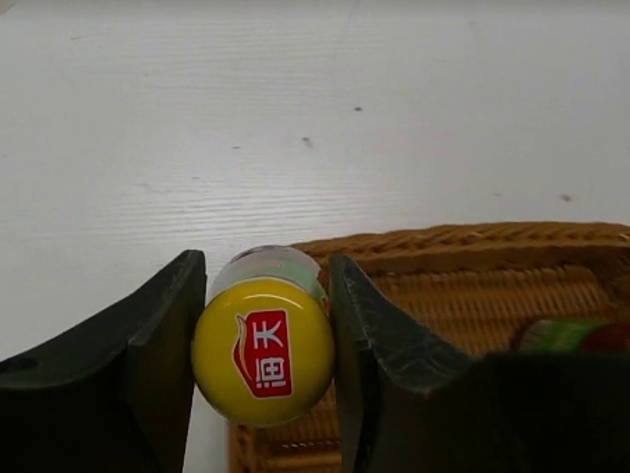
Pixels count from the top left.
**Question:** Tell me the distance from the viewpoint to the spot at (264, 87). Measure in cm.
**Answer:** 41.6 cm

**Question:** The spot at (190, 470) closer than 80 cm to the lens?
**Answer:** yes

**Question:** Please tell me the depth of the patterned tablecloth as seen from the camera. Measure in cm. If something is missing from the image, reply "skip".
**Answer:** skip

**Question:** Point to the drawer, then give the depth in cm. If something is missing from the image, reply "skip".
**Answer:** skip

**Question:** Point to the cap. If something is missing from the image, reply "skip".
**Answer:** (264, 353)

